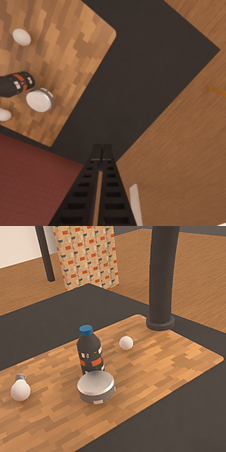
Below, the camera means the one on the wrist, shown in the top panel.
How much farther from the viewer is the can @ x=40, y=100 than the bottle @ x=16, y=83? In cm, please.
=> about 6.7 centimeters
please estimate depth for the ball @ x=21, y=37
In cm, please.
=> about 29.5 centimeters
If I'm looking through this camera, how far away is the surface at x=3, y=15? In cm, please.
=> about 30.1 centimeters
